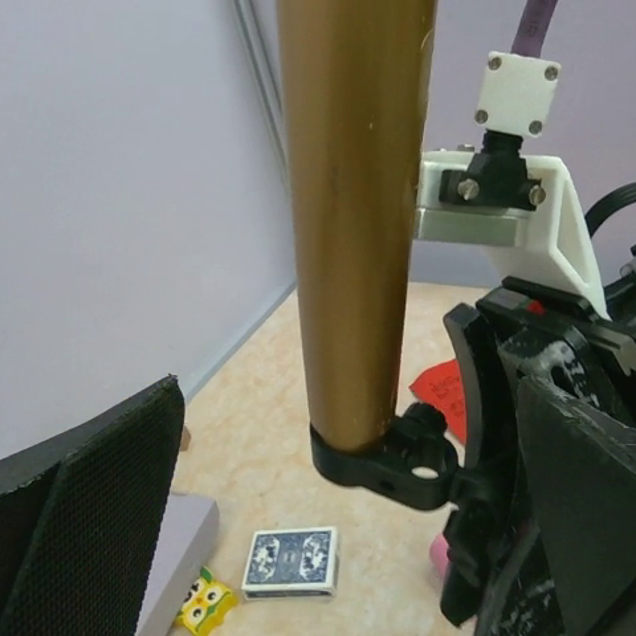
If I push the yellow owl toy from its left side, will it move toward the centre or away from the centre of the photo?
toward the centre
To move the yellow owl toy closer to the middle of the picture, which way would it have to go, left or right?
right
